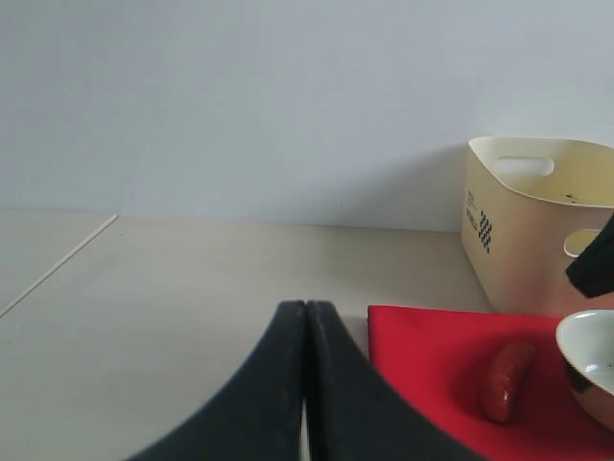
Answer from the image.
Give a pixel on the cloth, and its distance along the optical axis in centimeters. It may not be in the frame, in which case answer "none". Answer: [433, 354], 40 cm
